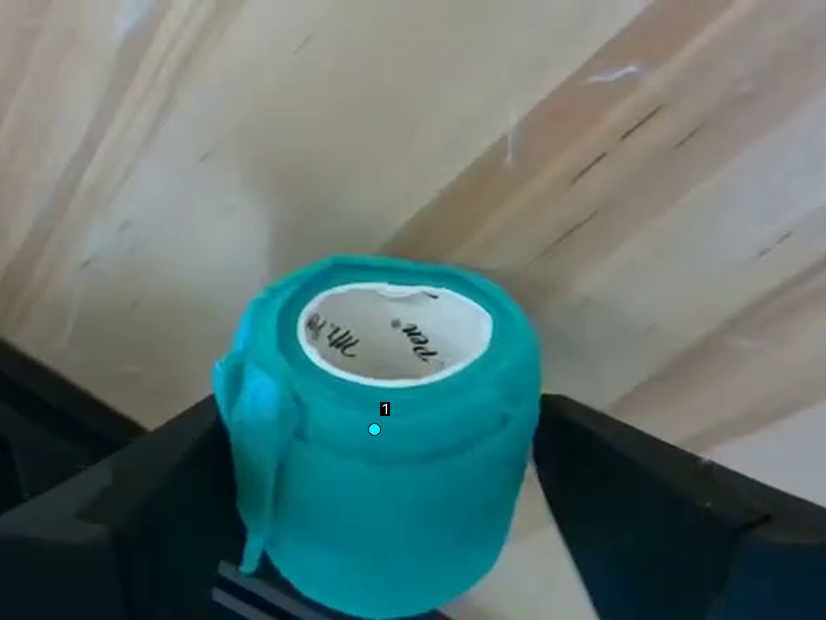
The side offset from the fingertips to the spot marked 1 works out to 0.005 m to the left.
